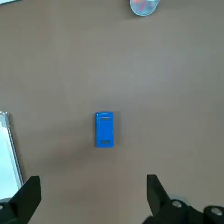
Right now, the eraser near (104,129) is 39 cm from the gripper tips.
